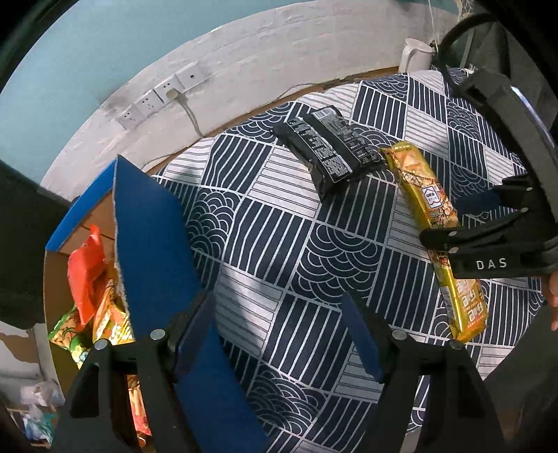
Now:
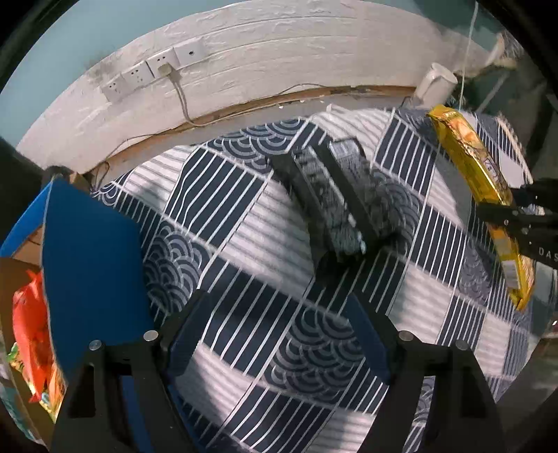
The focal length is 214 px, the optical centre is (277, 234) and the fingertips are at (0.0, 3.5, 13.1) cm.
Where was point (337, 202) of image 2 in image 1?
[323, 145]
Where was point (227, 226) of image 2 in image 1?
[249, 179]
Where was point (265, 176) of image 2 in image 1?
[272, 143]
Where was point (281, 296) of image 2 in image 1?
[297, 218]
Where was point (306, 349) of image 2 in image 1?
[324, 259]
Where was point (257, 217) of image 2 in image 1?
[271, 170]
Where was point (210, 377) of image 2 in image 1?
[246, 299]
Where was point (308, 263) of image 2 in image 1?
[314, 194]
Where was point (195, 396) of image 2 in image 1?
[234, 328]
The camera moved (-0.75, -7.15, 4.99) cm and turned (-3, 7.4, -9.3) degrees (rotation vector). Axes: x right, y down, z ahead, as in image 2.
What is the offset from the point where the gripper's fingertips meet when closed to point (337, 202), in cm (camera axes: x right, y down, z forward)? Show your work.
Match in image 1: (323, 145)
Lens distortion: too large to triangulate
Depth ≈ 15.2 cm
Right of the camera ≈ 4.4 cm
Down from the camera ≈ -2.4 cm
Offset = (right, down, depth) - fingertips = (4.4, -2.4, 15.2) - (0.0, 3.5, 13.1) = (4.4, -5.9, 2.1) cm
Would closing now pinch that exact spot? no
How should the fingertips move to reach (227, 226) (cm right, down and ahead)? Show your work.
Match in image 1: (249, 179)
Lens distortion: small
With the camera's turn undone = (249, 179) rotated by (3, -7.4, 9.3) degrees = (230, 159)
Shift in y = 159 - 226 = -67 px
Pixels from centre = 159 - 234 = -75 px
Depth = (focal length × move down - pixels from centre × move ahead) / shift = (214 × (-7.15) - (-75) × 4.99) / (-67) = (-1530.1 - (-374.25)) / (-67) = -1155.85 / (-67) = 17.3 cm
Right of the camera = (x - centre x) × depth / focal length = (227 - 277) × 17.3 / 214 = -4.0 cm
Down from the camera = (y - centre y) × depth / focal length = (226 - 234) × 17.3 / 214 = -0.6 cm
Offset = (right, down, depth) - fingertips = (-4.0, -0.6, 17.3) - (0.0, 3.5, 13.1) = (-4.0, -4.1, 4.2) cm
Would closing now pinch that exact spot? no
